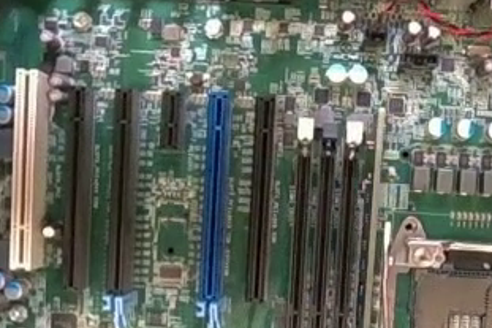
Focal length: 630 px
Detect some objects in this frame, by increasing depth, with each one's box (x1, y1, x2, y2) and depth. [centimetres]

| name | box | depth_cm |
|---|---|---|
| white expansion slot | [9, 70, 51, 271] | 26.0 |
| black expansion slot | [63, 87, 97, 290] | 26.6 |
| black expansion slot | [106, 90, 141, 295] | 26.6 |
| black RAM slot | [160, 90, 185, 151] | 26.8 |
| black RAM slot | [247, 95, 277, 301] | 27.4 |

